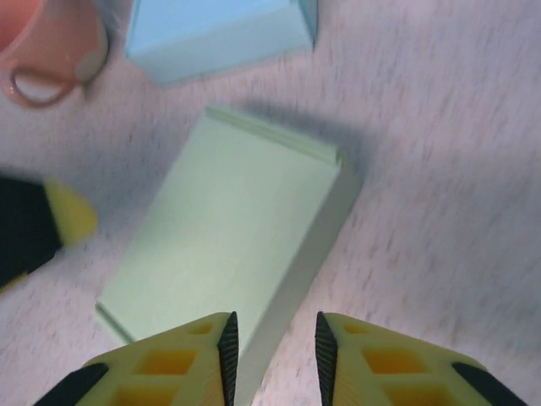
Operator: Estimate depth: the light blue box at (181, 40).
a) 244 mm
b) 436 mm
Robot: a)
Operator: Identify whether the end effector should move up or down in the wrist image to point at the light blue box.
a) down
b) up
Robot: b)
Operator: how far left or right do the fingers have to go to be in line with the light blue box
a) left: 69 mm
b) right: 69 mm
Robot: a)
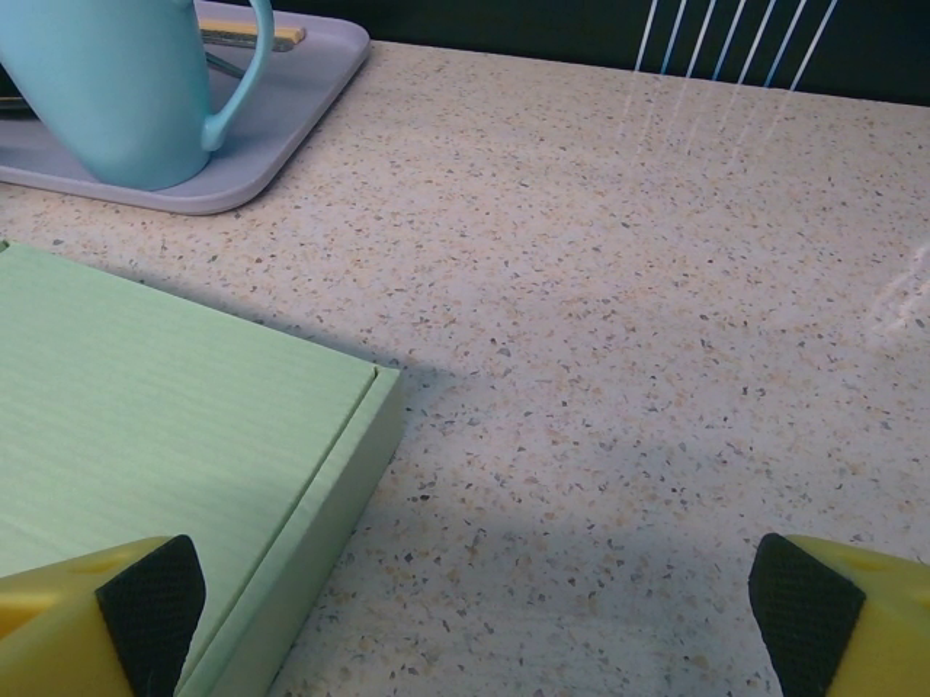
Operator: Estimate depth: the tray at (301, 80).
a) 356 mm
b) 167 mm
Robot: a)
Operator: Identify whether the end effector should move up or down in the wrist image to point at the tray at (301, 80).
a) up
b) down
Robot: a)
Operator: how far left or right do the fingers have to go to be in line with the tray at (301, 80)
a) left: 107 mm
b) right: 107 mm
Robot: a)
